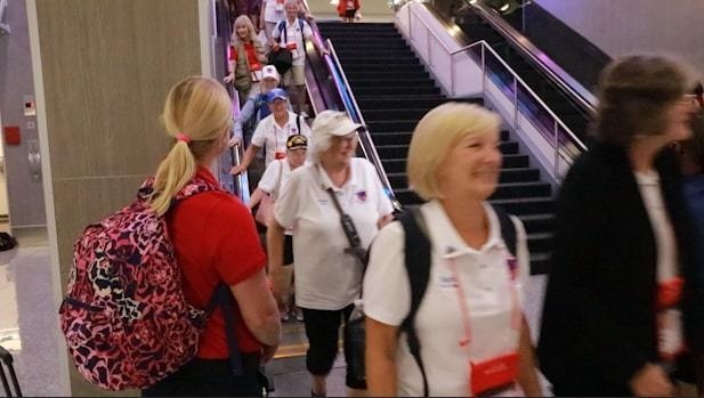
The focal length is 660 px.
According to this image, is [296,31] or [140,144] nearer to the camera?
[140,144]

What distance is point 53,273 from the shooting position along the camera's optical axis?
9.98 feet

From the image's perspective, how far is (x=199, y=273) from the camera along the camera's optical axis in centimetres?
180

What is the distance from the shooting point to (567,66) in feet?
33.1

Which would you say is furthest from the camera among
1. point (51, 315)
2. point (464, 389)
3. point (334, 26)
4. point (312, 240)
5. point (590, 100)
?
point (334, 26)

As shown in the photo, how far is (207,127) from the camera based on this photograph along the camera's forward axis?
5.97 ft

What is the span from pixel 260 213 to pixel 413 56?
318 inches

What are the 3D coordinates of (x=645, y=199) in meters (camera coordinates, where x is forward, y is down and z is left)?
(1.71, 0.00, -0.76)

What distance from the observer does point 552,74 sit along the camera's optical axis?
8547 mm

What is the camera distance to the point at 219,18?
9.63 metres

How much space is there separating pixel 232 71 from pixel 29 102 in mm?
3763

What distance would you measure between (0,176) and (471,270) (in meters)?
11.5

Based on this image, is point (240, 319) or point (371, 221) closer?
point (240, 319)

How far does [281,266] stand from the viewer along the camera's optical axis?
3.07m

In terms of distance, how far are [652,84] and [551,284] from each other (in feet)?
1.84

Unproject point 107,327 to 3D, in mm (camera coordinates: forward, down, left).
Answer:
(1743, 341, 646)

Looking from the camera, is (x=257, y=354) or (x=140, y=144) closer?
(x=257, y=354)

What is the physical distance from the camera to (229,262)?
175 centimetres

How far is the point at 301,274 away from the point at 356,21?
12807 mm

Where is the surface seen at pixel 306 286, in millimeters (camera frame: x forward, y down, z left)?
(2918, 389, 202)

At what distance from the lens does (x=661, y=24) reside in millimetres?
8406

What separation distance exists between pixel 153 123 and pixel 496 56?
7.28 meters

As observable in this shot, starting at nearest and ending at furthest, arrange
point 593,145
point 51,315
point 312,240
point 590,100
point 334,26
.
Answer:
point 593,145 < point 312,240 < point 51,315 < point 590,100 < point 334,26
